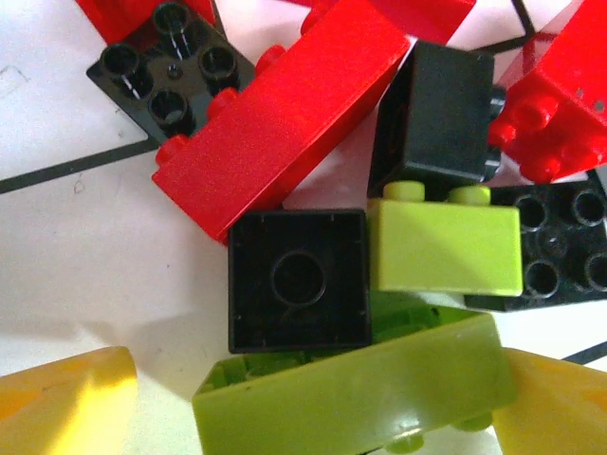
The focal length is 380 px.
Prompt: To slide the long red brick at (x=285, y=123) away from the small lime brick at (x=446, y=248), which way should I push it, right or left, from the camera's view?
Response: left

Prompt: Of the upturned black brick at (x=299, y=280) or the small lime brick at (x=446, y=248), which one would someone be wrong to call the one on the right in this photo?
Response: the upturned black brick

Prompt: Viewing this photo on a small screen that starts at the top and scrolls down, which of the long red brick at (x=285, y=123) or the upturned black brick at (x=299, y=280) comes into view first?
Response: the long red brick

